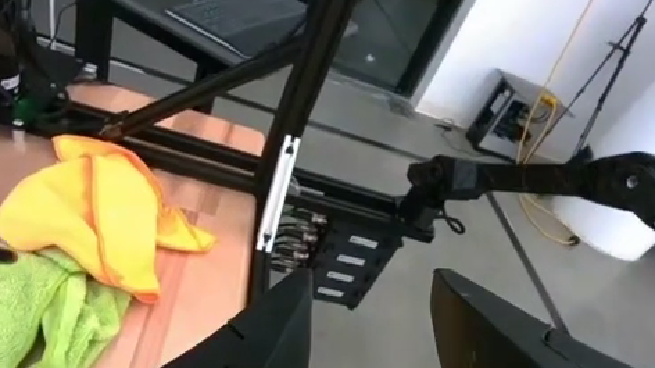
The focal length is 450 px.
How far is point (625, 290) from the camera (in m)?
2.662
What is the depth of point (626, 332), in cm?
232.3
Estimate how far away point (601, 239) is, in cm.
289.7
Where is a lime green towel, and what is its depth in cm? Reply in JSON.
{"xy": [33, 295], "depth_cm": 38.8}
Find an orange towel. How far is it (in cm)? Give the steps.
Location: (86, 207)
Endpoints: (38, 172), (155, 269)
Span in pixels = sqrt((155 - 38)^2 + (269 - 172)^2) = 152 px
Physical span ≈ 15.7 cm
Distance from the camera = focal length * physical span / span in pixels = 450 * 15.7 / 152 = 46.5 cm
